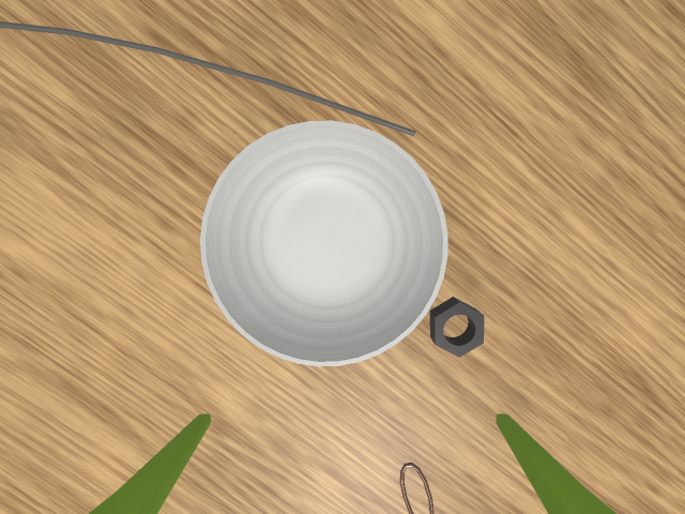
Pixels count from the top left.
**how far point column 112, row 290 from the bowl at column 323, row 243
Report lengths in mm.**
144

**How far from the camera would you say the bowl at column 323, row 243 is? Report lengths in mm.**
273

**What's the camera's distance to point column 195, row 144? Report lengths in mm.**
269

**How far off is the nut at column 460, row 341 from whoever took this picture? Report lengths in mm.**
275

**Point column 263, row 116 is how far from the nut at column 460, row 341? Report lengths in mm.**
195

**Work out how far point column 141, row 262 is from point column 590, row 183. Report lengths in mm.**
302

